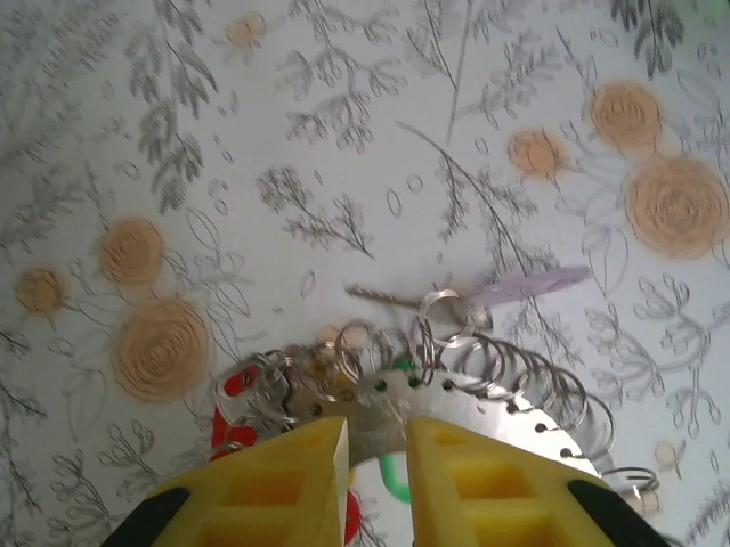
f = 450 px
With 4.6 in more along my pointing direction, would I still be short of the purple tag seen at (541, 284)?
[A] Yes
[B] No
B

Say whether the purple tag seen at (541, 284) is left of the gripper.
[A] Yes
[B] No
B

